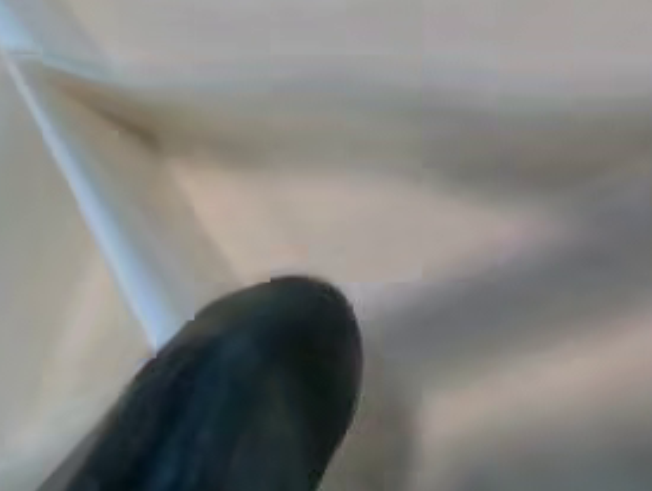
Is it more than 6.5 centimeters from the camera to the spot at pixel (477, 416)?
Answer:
yes
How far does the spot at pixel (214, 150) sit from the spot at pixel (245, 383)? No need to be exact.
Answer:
9 centimeters
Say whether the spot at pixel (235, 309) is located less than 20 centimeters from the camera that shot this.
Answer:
yes
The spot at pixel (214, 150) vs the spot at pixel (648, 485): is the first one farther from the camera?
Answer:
yes
